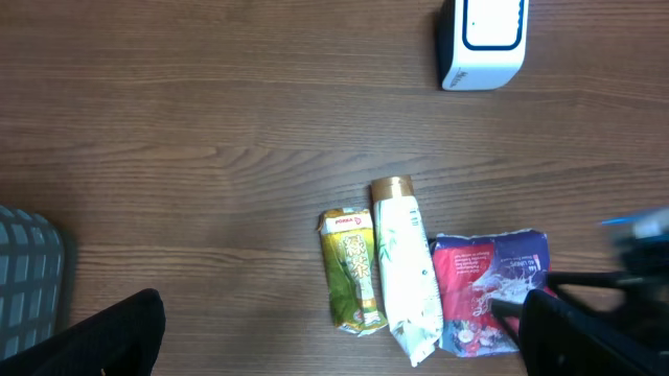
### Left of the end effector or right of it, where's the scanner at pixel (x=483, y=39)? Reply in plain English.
Horizontally, the scanner at pixel (x=483, y=39) is offset from the gripper to the right.

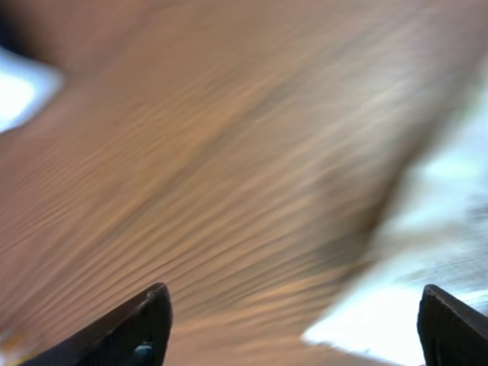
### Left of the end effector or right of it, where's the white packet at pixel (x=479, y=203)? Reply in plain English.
Horizontally, the white packet at pixel (x=479, y=203) is offset from the gripper to the right.

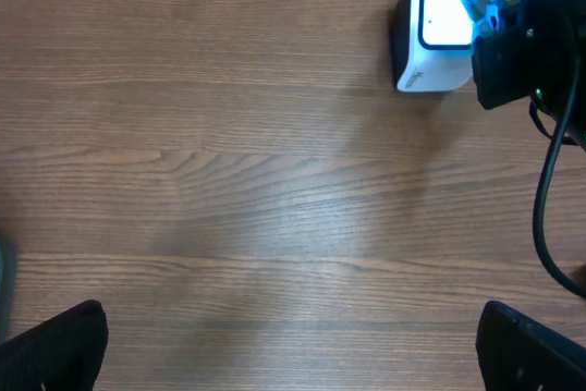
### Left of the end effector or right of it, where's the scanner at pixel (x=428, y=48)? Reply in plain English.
Horizontally, the scanner at pixel (x=428, y=48) is offset from the gripper to the right.

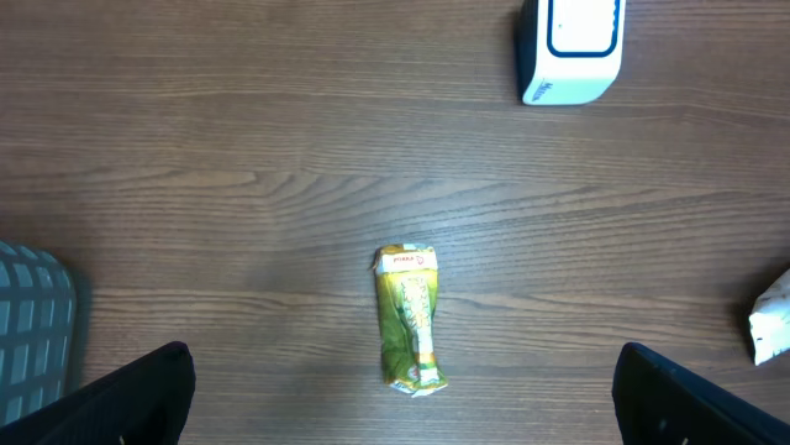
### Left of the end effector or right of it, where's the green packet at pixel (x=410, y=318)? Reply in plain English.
Horizontally, the green packet at pixel (x=410, y=318) is offset from the gripper to the right.

